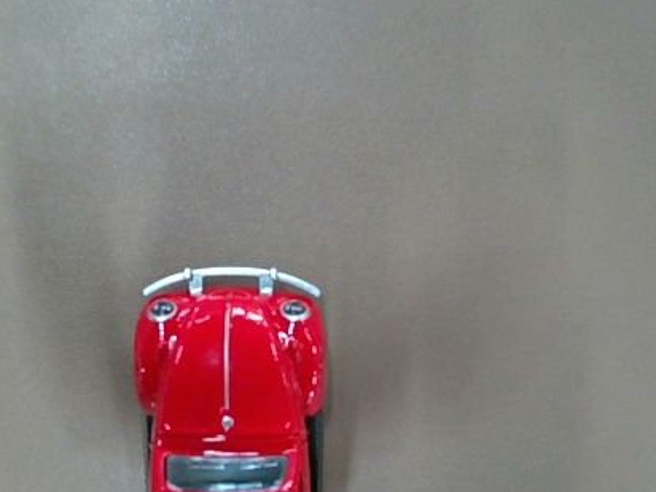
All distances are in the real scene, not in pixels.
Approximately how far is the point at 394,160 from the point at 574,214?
1.96 inches

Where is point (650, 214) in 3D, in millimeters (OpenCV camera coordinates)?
(85, -8, 172)

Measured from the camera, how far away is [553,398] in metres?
0.171

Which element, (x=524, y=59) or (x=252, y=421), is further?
(x=524, y=59)

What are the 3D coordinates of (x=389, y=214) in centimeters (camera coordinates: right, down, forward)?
(1.6, -0.8, 16.4)

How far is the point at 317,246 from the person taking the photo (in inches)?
6.38

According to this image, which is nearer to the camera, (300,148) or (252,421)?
(252,421)

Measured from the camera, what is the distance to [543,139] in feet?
0.550

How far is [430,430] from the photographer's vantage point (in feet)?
0.549

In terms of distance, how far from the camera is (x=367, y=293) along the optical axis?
16.4 cm

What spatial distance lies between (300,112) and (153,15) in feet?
0.143

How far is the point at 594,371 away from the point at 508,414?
2.6 cm

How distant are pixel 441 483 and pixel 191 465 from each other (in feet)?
0.240

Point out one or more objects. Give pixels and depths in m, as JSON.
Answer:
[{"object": "red beetle toy", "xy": [230, 454], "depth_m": 0.135}]

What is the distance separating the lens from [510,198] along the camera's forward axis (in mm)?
167

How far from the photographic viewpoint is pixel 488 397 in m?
0.169

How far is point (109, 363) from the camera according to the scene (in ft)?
0.515
